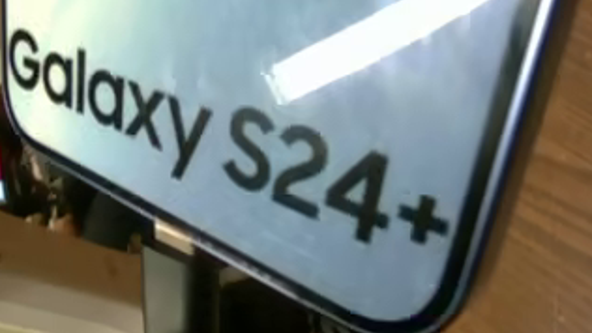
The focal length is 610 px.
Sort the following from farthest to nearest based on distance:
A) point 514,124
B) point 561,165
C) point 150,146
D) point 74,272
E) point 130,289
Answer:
point 130,289 → point 74,272 → point 561,165 → point 150,146 → point 514,124

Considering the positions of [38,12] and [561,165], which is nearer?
[38,12]

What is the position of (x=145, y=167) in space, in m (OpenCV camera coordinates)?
(-0.019, 0.000, 0.075)

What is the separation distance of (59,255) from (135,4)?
303 millimetres

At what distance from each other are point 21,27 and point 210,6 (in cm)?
3.6

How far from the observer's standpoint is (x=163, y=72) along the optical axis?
0.070 meters

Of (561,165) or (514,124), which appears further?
(561,165)

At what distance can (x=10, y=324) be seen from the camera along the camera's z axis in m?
0.323

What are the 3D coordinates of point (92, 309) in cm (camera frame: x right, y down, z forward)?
(-12.3, 8.7, 35.5)

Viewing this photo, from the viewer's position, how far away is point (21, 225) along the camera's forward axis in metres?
0.328

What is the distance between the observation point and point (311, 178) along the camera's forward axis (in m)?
0.062

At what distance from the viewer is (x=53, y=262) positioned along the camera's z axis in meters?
0.334

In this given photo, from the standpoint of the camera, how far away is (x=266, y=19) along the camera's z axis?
0.062 m

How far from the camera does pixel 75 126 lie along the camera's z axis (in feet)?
0.265

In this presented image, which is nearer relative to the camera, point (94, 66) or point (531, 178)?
point (94, 66)

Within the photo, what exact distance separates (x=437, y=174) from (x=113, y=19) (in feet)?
0.141

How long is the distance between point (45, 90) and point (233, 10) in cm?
3.5

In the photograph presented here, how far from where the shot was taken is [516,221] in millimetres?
348

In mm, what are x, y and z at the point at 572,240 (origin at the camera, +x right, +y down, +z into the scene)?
(132, 36, 321)

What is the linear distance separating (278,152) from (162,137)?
1.7 centimetres

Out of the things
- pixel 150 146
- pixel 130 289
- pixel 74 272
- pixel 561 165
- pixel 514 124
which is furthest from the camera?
pixel 130 289

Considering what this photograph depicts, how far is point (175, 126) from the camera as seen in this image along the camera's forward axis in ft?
0.231
